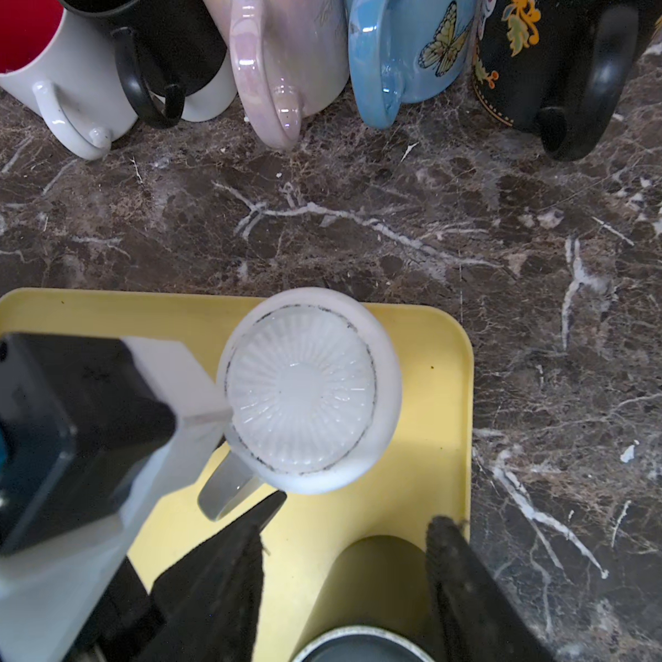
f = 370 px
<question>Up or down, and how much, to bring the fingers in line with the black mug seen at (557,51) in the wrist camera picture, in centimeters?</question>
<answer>12.3cm up</answer>
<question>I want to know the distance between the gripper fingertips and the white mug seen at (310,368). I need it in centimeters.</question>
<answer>Around 8.6cm</answer>
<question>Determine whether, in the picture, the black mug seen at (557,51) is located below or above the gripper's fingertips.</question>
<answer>Above</answer>
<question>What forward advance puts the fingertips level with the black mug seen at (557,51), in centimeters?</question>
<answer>Around 18.1cm</answer>
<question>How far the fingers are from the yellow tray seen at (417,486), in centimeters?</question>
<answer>Around 15.8cm</answer>
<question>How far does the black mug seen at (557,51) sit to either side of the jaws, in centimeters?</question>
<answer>11.9cm to the right</answer>
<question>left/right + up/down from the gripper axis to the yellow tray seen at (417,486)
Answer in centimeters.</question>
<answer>4.9cm to the right; 10.5cm down</answer>
